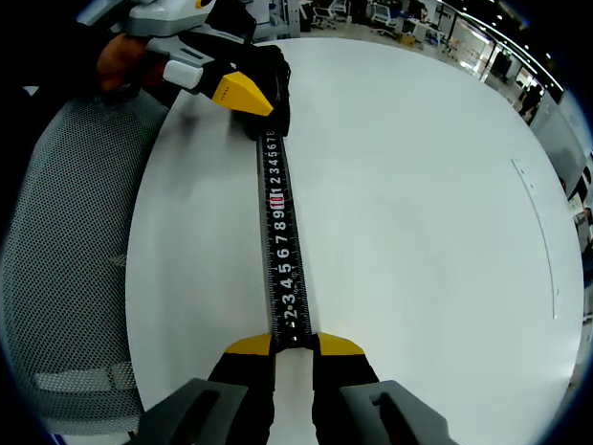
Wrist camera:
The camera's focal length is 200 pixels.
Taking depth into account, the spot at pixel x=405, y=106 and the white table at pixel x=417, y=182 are 5.2 inches apart.
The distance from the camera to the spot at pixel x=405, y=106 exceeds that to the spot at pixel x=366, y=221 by 2.4 inches.
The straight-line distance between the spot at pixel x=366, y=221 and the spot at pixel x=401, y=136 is 4.7 inches.
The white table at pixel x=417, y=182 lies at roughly 6.6 inches from the camera.
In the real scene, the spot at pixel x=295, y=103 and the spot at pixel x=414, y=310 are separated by 9.6 inches, point to point.
